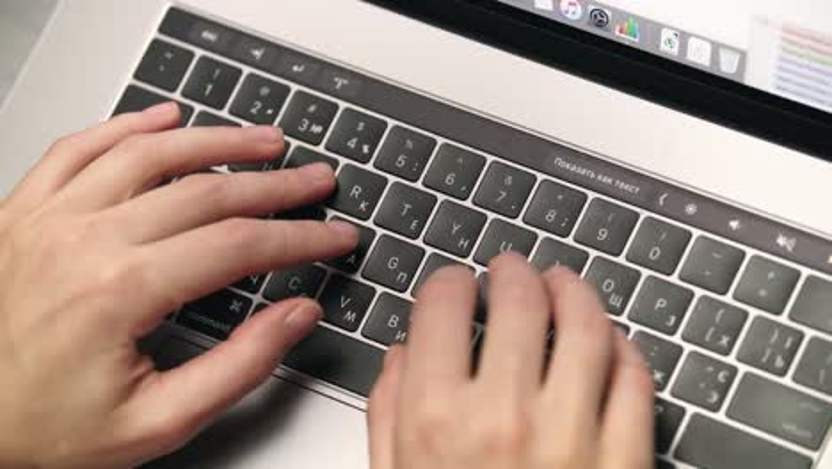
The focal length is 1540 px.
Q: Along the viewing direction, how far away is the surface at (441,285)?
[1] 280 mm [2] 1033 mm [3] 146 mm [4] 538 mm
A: 4
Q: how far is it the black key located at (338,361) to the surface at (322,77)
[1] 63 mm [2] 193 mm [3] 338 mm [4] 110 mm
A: 4
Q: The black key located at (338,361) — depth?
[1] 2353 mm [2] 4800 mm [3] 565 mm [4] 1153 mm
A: 3
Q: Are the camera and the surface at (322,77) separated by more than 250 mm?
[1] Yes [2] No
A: 1
